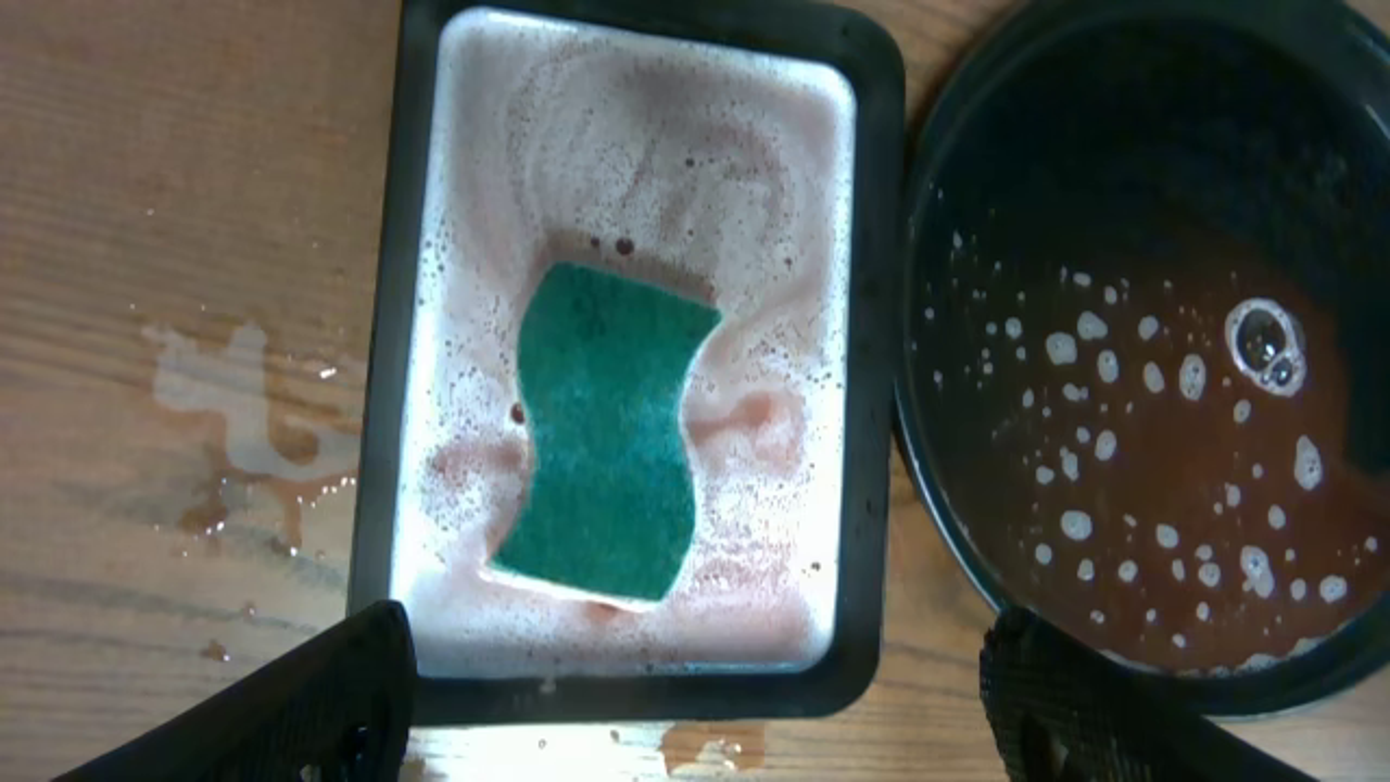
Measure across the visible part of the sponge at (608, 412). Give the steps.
True span ~ 12.0 cm
Edge pixels: (588, 589), (624, 278)
Span in the image = sqrt((624 - 588)**2 + (589 - 278)**2) = 313 px
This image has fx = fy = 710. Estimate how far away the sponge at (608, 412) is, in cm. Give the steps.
Depth = focal length * true span / span in the image = 710 * 12.0 / 313 = 27.2 cm
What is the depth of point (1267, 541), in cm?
34.6
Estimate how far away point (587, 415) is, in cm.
26.5
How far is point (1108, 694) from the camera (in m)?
0.069
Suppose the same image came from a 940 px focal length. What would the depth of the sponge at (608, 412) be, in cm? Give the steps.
Depth = focal length * true span / span in the image = 940 * 12.0 / 313 = 36.0 cm
